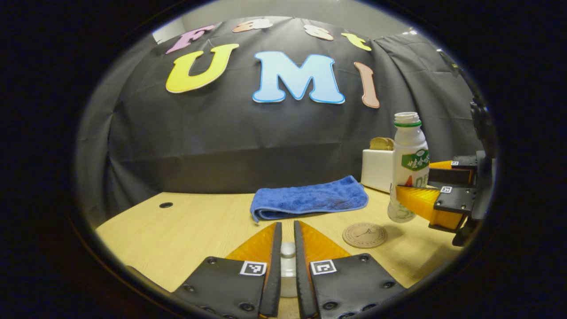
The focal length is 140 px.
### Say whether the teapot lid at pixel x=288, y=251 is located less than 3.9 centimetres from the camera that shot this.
no

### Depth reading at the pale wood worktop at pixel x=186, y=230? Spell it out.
twenty-four centimetres

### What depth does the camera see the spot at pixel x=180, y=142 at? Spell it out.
forty-seven centimetres

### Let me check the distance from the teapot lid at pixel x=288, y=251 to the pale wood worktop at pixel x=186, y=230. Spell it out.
thirty-one centimetres

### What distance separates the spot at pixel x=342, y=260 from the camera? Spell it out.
six centimetres

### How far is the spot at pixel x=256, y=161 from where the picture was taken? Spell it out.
fifty-four centimetres

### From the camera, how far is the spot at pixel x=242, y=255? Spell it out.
seven centimetres

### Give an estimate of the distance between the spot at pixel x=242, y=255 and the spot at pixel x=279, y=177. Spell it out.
forty-nine centimetres

